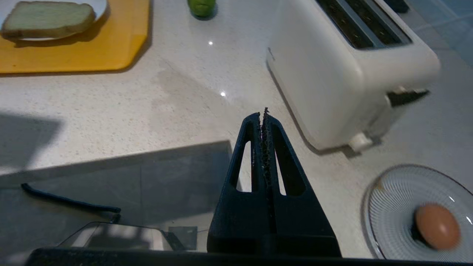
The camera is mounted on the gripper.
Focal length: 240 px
[request] What is the camera-relative position of the white toaster, in inches, with the axes x right, y down, z forward?
[reply] (4.8, -2.8, 9.9)
[request] Roughly where is the egg relative to the camera, in inches? Use x right, y down, z forward for the axes and give x, y, z.
[reply] (9.6, 4.3, 11.4)
